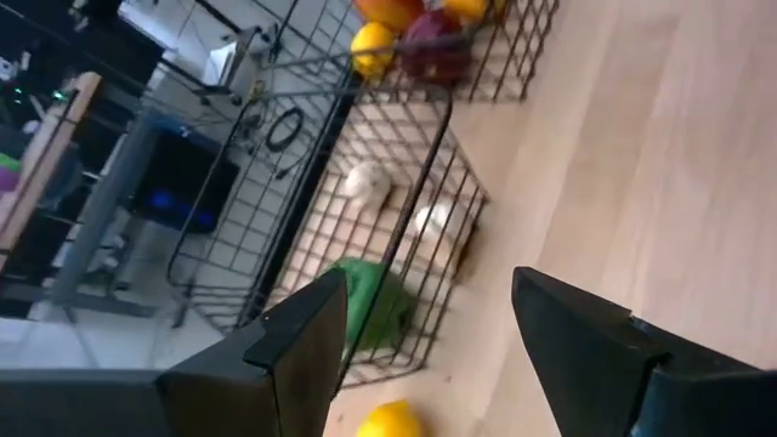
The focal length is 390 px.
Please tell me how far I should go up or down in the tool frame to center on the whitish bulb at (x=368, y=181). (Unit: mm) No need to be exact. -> The TCP, moving up or down in the end effector's frame to center on the whitish bulb at (x=368, y=181), needs to go 42 millimeters down.
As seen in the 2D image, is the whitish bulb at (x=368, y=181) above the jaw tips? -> Yes.
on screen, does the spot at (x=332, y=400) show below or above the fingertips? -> In the photo, the spot at (x=332, y=400) is below the fingertips.
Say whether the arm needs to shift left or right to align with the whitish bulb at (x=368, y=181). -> Hmm, left.
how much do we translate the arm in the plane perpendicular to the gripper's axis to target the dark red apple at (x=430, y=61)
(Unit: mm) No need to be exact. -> You'd go 27 millimeters to the right and 73 millimeters up.
